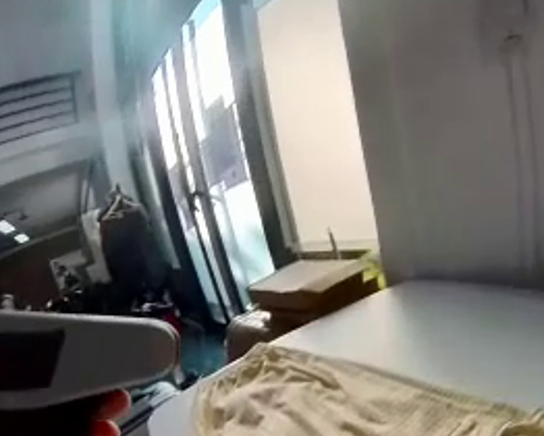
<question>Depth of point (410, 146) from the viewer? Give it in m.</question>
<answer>around 0.646m</answer>
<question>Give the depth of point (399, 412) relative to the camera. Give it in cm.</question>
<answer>around 23.3cm</answer>
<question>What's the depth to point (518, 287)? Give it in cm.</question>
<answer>around 46.6cm</answer>
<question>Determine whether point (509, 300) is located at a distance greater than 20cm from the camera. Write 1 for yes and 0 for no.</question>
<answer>1</answer>
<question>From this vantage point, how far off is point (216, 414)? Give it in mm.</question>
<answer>around 336mm</answer>
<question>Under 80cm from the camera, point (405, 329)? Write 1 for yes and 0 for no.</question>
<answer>1</answer>
